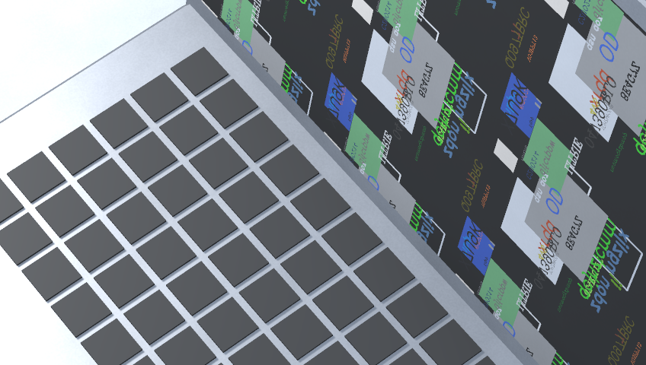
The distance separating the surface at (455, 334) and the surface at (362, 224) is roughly 56 millimetres.
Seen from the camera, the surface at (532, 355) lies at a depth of 834 millimetres.
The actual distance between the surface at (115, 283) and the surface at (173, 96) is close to 83 millimetres.
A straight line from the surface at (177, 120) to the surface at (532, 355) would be 168 millimetres long.
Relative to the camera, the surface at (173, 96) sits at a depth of 904 millimetres.
